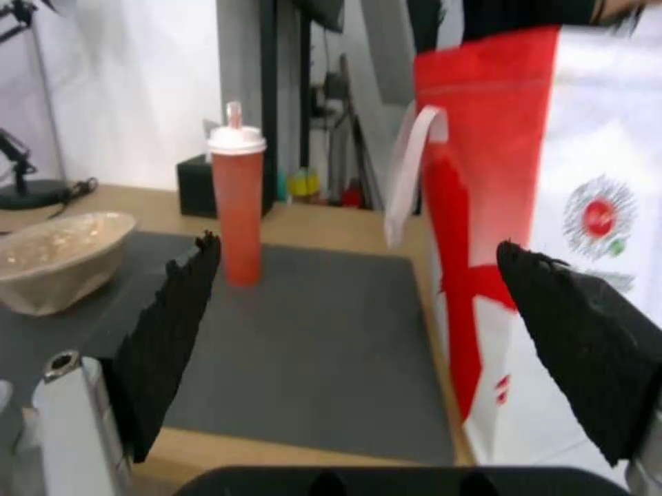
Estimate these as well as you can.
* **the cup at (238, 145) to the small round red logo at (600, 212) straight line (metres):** 0.418
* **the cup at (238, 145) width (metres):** 0.070
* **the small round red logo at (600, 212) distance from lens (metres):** 0.248
